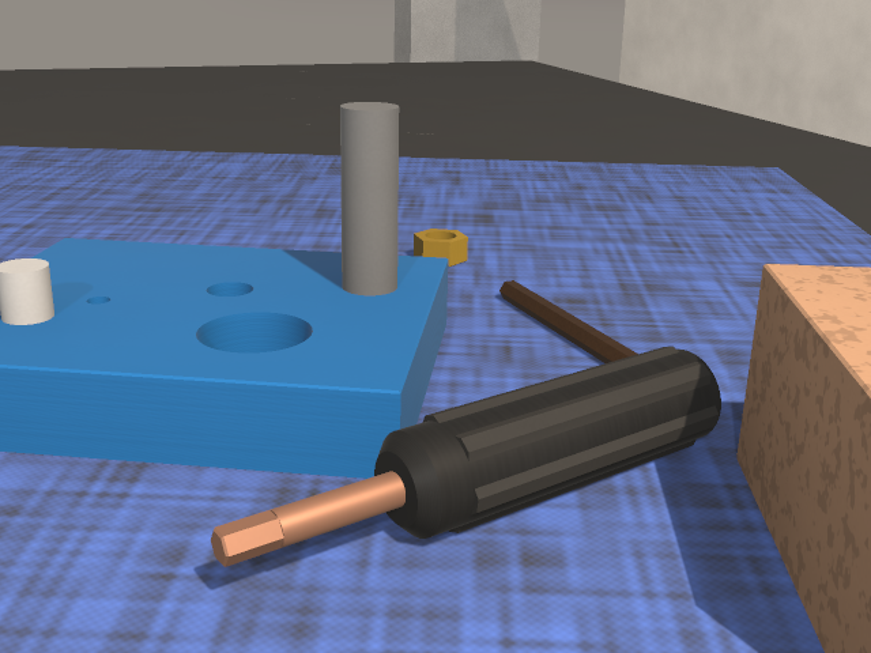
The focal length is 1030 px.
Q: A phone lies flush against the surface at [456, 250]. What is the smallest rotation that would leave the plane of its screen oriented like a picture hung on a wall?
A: Approx. 0 deg
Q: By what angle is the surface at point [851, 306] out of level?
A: Approx. 0 deg
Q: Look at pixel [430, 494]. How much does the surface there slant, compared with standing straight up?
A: Approx. 11 deg
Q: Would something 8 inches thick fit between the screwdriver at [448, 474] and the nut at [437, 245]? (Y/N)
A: N
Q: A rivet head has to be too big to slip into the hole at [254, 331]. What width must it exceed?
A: Approx. 1 inch
